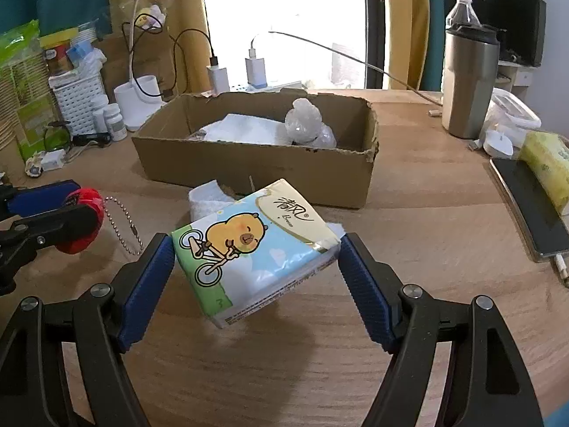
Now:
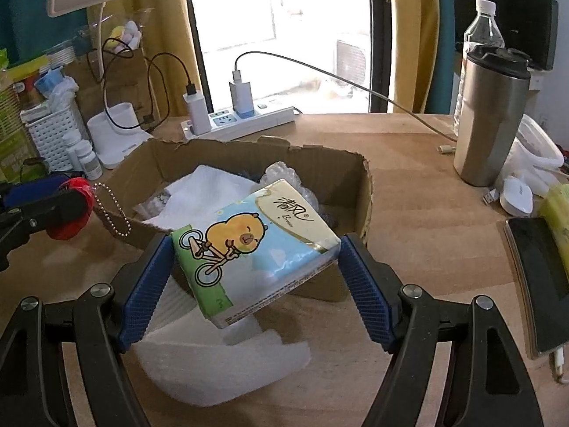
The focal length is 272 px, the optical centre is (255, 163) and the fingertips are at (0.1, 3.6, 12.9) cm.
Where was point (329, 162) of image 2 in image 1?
[339, 108]
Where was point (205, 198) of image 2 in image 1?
[239, 132]
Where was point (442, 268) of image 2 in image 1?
[439, 189]
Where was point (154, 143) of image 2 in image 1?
[186, 98]
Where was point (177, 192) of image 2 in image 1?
[212, 131]
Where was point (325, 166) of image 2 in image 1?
[335, 111]
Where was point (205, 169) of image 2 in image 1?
[234, 116]
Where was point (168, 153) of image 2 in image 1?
[198, 107]
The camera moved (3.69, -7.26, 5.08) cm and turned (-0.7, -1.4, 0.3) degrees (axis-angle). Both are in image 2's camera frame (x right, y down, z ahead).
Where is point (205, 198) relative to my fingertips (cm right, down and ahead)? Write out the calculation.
In image 1: (239, 132)
Lens distortion: small
With the camera's turn undone = (239, 132) rotated by (0.7, 1.4, -0.3) degrees = (245, 129)
Parallax in y = 129 − 198 = -69 px
Pixels from centre = 129 − 163 = -34 px
Depth = (focal length × move down − pixels from centre × move ahead) / parallax = (272 × (-7.26) − (-34) × 5.08) / (-69) = (-1974.72 − (-172.72)) / (-69) = -1802 / (-69) = 26.1 cm
Right of the camera = (x − centre x) × depth / focal length = (205 − 255) × 26.1 / 272 = -4.8 cm
Down from the camera = (y − centre y) × depth / focal length = (198 − 163) × 26.1 / 272 = 3.4 cm
Offset = (right, down, depth) − fingertips = (-4.8, 3.4, 26.1) − (0.1, 3.6, 12.9) = (-4.9, -0.2, 13.2) cm
Between the fingers? no
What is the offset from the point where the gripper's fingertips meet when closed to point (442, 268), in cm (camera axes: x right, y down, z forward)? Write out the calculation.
In image 1: (439, 189)
Lens distortion: too large to triangulate
Estimated depth ≈ 19.3 cm
Right of the camera ≈ 17.3 cm
Down from the camera ≈ 9.8 cm
Offset = (right, down, depth) − fingertips = (17.3, 9.8, 19.3) − (0.1, 3.6, 12.9) = (17.2, 6.2, 6.4) cm
Between the fingers? no
